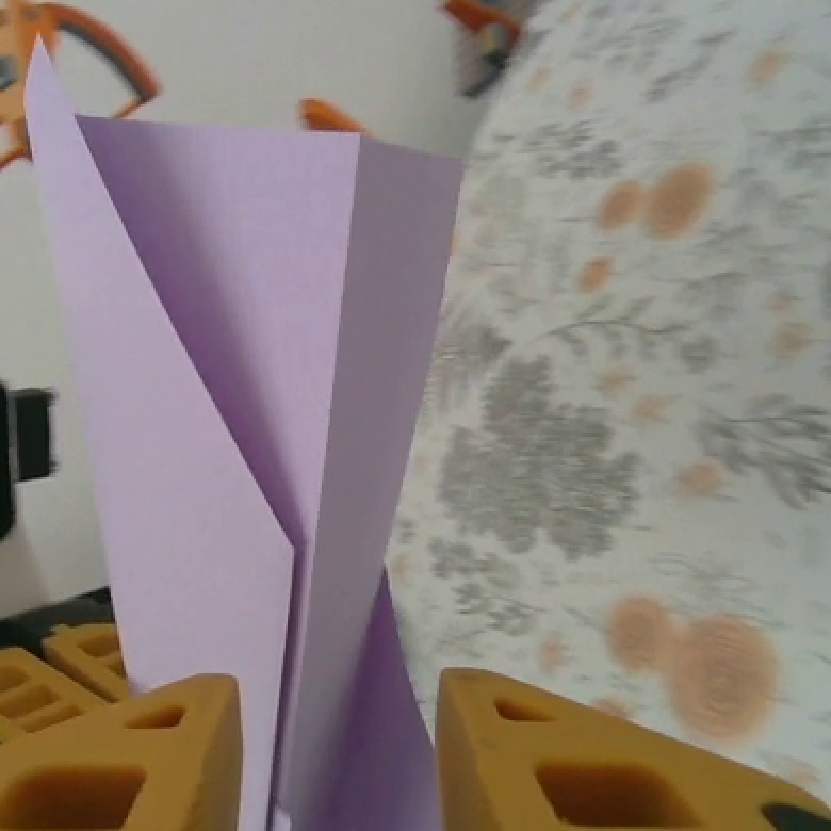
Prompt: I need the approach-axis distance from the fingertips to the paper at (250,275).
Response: Close to 0.043 meters.

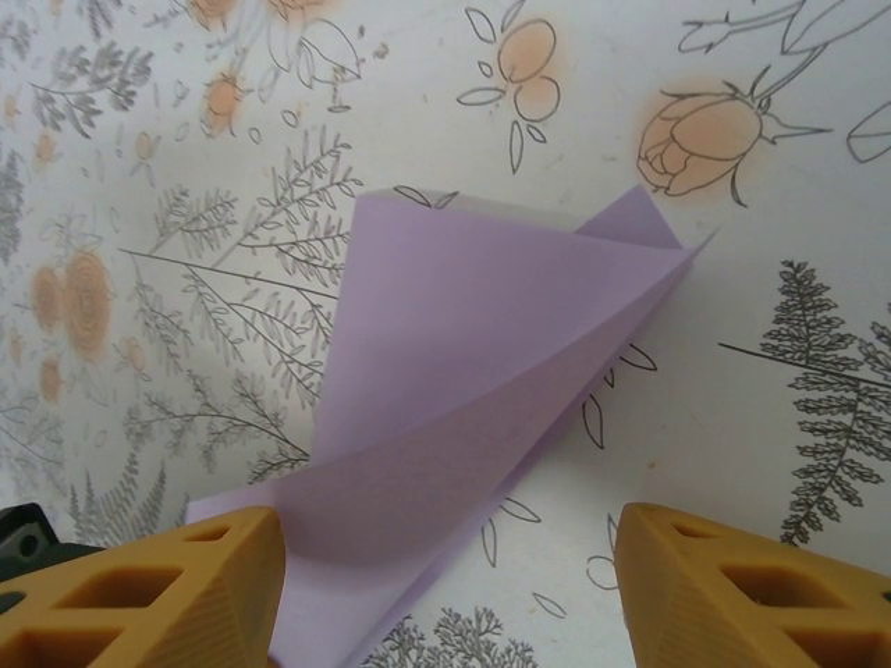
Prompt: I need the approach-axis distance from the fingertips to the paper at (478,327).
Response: Close to 0.035 meters.

